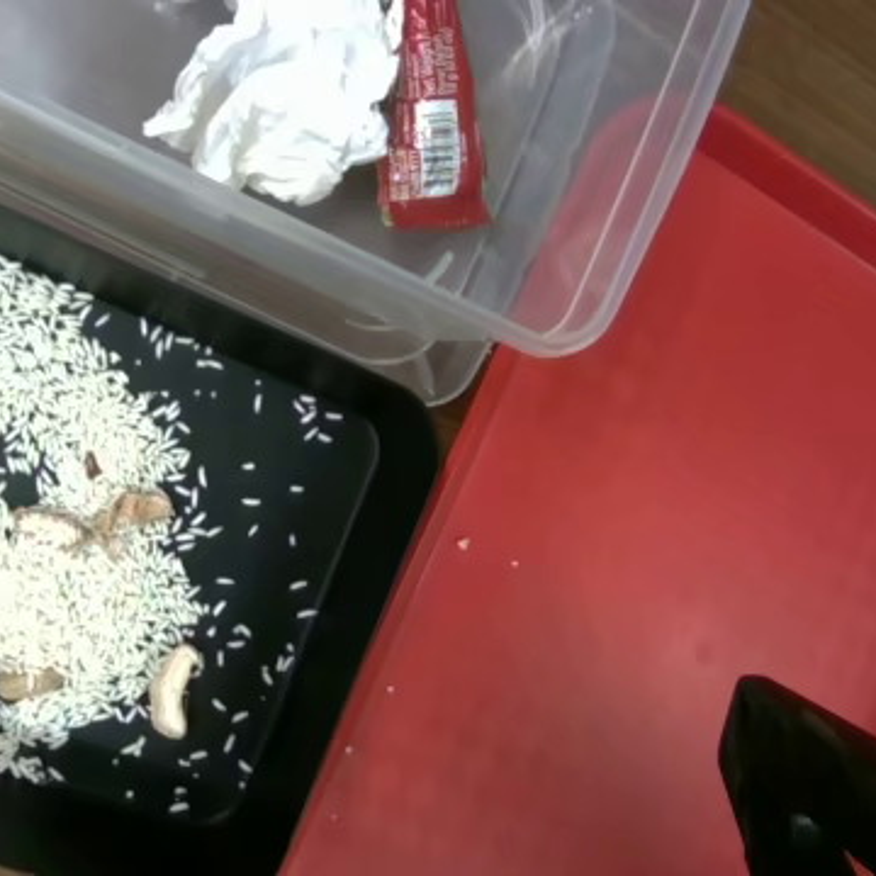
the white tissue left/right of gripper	Left
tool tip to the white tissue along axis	8.3 inches
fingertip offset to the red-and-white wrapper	Right: 1.2 inches / up: 1.5 inches / forward: 8.8 inches
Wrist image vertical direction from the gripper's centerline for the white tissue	Up
